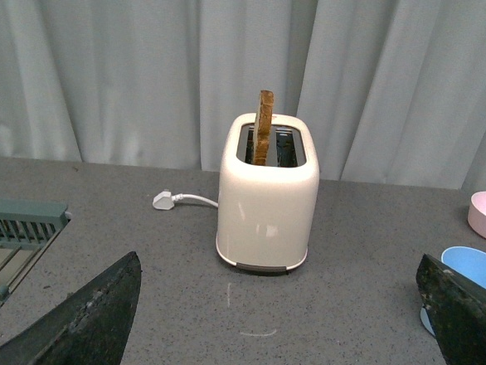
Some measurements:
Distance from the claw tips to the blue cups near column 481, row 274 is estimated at 16.5 in.
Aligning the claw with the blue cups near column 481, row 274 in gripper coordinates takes 11.0 in to the right and 8.3 in down.
